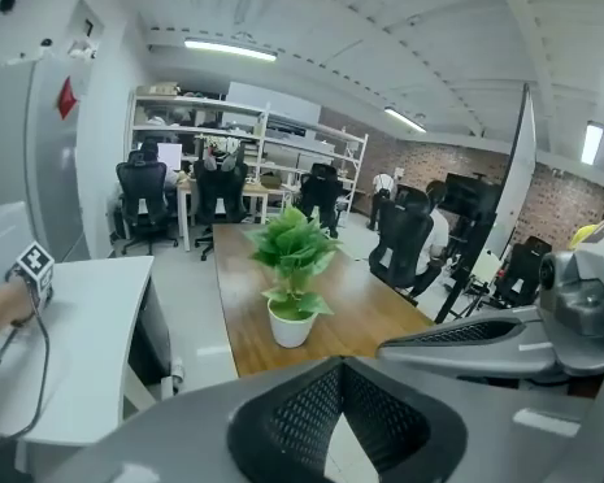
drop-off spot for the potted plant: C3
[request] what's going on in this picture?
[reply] it's a wide-angle view of an office with a potted green plant on a wooden table, black office chairs, shelves and a few people in the background.
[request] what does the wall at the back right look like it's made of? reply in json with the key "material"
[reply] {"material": "brick"}
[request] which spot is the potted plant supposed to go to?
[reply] the potted plant should go to C3.
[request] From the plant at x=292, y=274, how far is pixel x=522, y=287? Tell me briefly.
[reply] The segment joining the plant at x=292, y=274 and pixel x=522, y=287 has a length of 2.77 m.
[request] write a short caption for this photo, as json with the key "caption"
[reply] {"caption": "a leafy green plant on a table in a busy office"}
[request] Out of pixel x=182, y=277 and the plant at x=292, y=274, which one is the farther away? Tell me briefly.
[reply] Of the two, pixel x=182, y=277 and the plant at x=292, y=274, the farther is pixel x=182, y=277.
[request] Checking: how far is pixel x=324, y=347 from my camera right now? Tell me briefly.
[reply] Measured from the camera, pixel x=324, y=347 is 0.42 m away.
